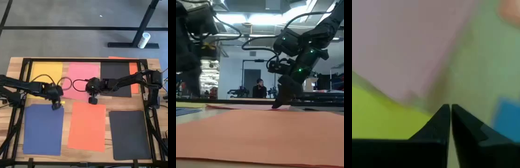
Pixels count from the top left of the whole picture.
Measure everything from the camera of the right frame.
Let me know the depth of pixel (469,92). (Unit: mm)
133 mm.

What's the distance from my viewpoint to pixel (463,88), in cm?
13.4 cm.

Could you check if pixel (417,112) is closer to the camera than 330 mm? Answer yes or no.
Yes.

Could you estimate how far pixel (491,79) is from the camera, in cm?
13.3 cm.

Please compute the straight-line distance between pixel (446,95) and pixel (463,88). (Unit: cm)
1.6 cm.

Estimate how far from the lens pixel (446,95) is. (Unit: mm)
134 mm.

